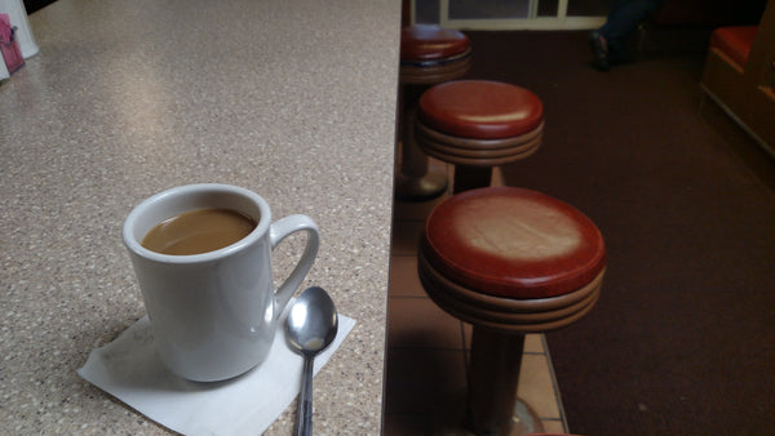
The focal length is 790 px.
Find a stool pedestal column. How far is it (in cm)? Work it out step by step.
Location: (413, 156)
Edge pixels: (406, 84), (421, 199)
Apparent span = sqrt((421 - 406)**2 + (199 - 84)**2) = 116 px
Real span ~ 43.5 cm
Depth = focal length * real span / apparent span = 790 * 43.5 / 116 = 296.2 cm
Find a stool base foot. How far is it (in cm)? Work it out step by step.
Location: (421, 186)
Edge pixels: (395, 190), (447, 181)
Apparent span = sqrt((447 - 395)**2 + (190 - 181)**2) = 53 px
Real span ~ 19.7 cm
Depth = focal length * real span / apparent span = 790 * 19.7 / 53 = 293.6 cm
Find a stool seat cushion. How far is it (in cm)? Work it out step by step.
Location: (513, 244)
Edge pixels: (425, 232), (605, 256)
Apparent span = sqrt((605 - 425)**2 + (256 - 232)**2) = 182 px
Real span ~ 34.3 cm
Depth = focal length * real span / apparent span = 790 * 34.3 / 182 = 148.9 cm
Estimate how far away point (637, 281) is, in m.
2.480
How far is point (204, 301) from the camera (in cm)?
97.8
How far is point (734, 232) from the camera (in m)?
2.709
